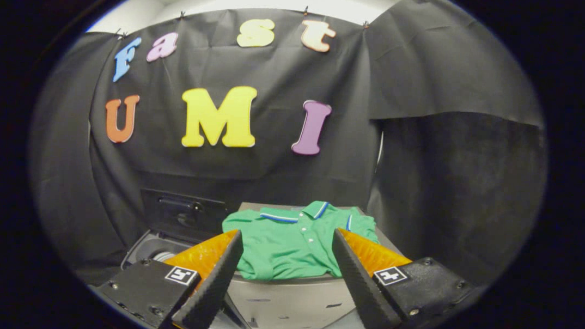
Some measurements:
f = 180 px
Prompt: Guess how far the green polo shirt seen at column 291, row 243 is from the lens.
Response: 0.291 metres.

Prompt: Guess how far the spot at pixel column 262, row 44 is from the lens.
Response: 0.655 metres.

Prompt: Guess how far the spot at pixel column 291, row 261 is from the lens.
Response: 0.248 metres.

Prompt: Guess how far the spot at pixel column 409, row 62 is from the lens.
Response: 0.455 metres.

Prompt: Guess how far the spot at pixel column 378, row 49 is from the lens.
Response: 0.610 metres.

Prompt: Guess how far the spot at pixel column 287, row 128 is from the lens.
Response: 0.788 metres.

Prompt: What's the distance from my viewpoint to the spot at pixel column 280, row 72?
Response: 0.704 metres.

